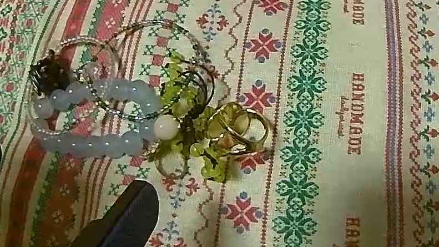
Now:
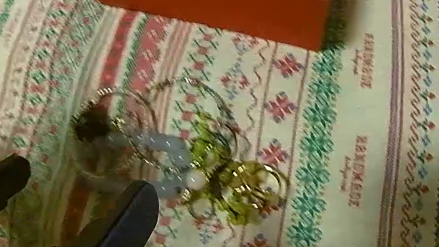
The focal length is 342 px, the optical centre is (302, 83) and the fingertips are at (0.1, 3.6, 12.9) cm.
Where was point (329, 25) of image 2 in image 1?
out of view
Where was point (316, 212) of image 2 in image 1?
[310, 163]
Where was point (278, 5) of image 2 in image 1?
out of view
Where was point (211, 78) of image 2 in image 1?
[186, 19]
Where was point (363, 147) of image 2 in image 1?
[361, 85]
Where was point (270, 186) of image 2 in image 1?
[253, 134]
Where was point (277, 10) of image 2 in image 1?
out of view
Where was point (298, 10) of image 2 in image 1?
out of view
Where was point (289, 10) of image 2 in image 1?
out of view
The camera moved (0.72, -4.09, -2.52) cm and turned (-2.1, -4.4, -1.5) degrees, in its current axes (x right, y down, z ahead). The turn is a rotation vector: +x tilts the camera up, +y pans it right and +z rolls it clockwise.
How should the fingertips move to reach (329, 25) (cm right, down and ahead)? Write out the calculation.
Same point in image 1: out of view, so can't triangulate
Depth by eye ~ 22.9 cm
Right of the camera = (x - centre x) * depth / focal length = (329 - 302) * 22.9 / 342 = 1.8 cm
Down from the camera = (y - centre y) * depth / focal length = (25 - 83) * 22.9 / 342 = -3.9 cm
From the fingertips = (right, down, depth) - fingertips = (1.8, -3.9, 22.9) - (0.1, 3.6, 12.9) = (1.7, -7.5, 10.0) cm
Between the fingers? no
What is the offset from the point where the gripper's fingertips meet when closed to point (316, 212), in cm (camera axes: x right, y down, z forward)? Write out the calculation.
Same point in image 1: (310, 163)
Lens distortion: too large to triangulate
Depth by eye ~ 18.2 cm
Right of the camera ~ 0.8 cm
Down from the camera ~ 7.2 cm
From the fingertips = (right, down, depth) - fingertips = (0.8, 7.2, 18.2) - (0.1, 3.6, 12.9) = (0.7, 3.6, 5.3) cm
Between the fingers? no
